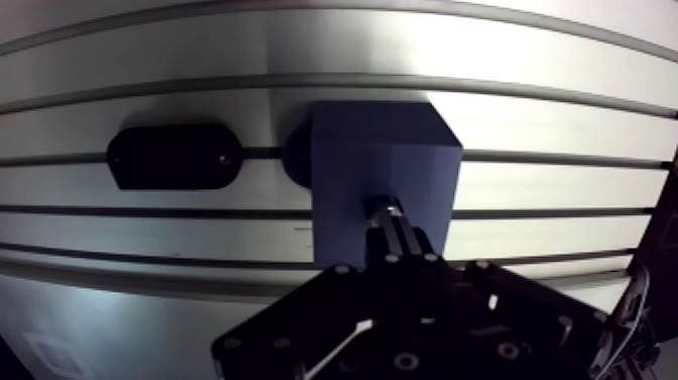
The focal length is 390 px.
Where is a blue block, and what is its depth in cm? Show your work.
Position in the image: (384, 143)
Edge pixels: (312, 184), (455, 184)
Size in the image = 455 - 312 = 143 px
Actual size ~ 7.3 cm
Depth = focal length * actual size / size in the image = 390 * 7.3 / 143 = 19.9 cm
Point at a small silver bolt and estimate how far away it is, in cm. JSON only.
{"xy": [231, 344], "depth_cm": 9.4}
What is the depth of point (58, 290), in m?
0.324
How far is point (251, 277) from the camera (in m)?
0.321
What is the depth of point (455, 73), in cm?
22.8
